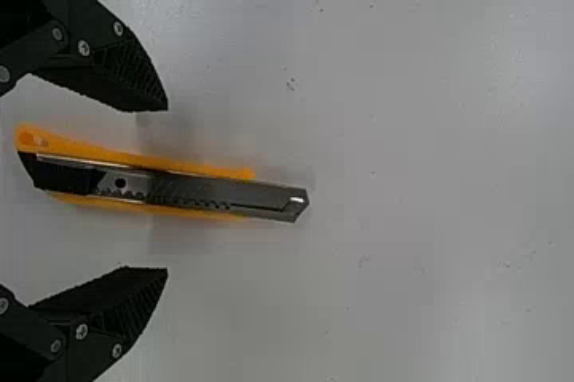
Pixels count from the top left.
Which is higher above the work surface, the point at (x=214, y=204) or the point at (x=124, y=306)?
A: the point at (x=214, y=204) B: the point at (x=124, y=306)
B

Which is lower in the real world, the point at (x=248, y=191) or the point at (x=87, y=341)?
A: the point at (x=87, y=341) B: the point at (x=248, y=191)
B

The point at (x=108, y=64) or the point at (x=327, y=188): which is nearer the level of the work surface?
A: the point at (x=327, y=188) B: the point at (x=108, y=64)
A

